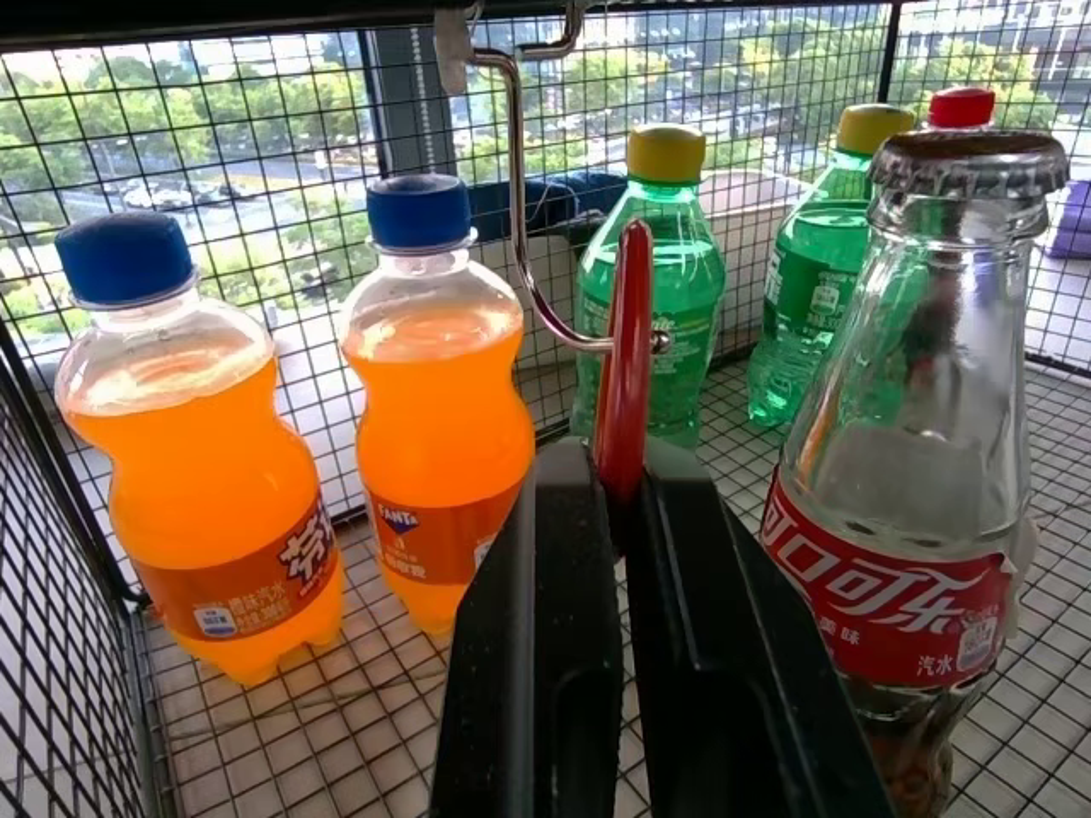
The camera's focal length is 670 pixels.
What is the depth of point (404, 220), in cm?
19.4
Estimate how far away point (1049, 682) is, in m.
0.222
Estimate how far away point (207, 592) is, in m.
0.205
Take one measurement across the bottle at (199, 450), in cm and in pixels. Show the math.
True size ≈ 14.7 cm
Endpoints: (96, 219), (289, 650)
Apparent size = √((289 - 96)² + (650 - 219)²) = 472 px
